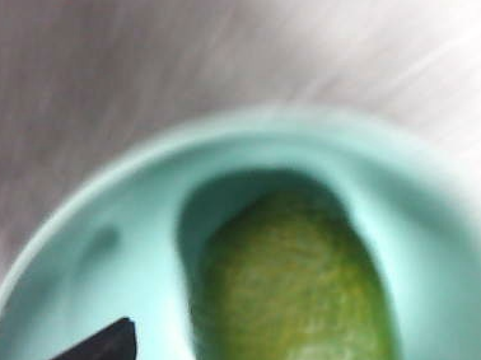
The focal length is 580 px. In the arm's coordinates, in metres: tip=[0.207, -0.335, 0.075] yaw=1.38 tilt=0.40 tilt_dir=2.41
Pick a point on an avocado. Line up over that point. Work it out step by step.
Avocado: at (298, 350)
Spot straight below the gripper: (312, 309)
Offset right in the image ≈ -0.003 m
Offset up in the image ≈ -0.010 m
Image right, in the arm's axes = (cos(yaw), sin(yaw)) = (cos(1.38), sin(1.38)) = (0.190, 0.982)
Image up, in the arm's axes = (-sin(yaw), cos(yaw)) = (-0.982, 0.190)
Move = offset right × image right + offset up × image up = -0.003 × (0.190, 0.982) + (-0.010) × (-0.982, 0.190) = (0.009, -0.005) m
New position = tip + move = (0.207, -0.335) + (0.009, -0.005) = (0.216, -0.340) m
Length of the move = √(0.009² + (-0.005)²) = 0.010 m
Already lined up (within 0.02 m)? 0.010 < 0.02, so yes
